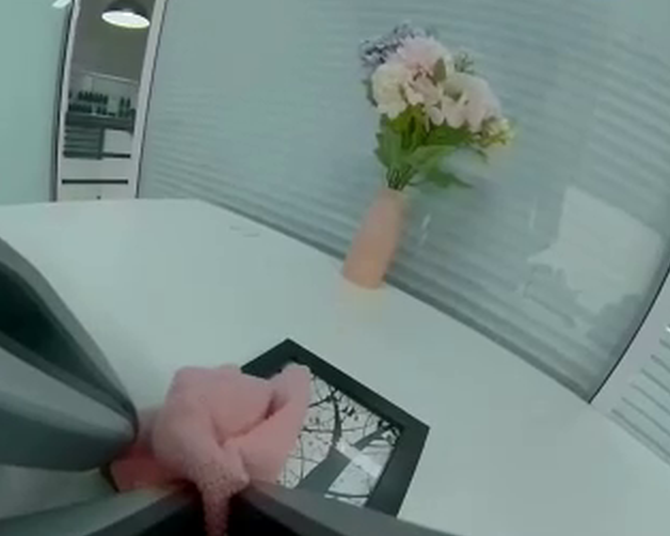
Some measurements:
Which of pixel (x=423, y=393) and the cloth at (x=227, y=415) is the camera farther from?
Pixel (x=423, y=393) is further.
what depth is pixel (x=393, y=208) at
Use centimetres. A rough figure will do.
Estimated at 41 centimetres.
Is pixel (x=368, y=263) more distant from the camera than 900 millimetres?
nope
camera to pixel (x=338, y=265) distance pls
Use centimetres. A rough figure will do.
49 centimetres or so.
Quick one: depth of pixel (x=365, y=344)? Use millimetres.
It's about 295 millimetres away.
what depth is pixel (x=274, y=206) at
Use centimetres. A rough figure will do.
61 centimetres, roughly.
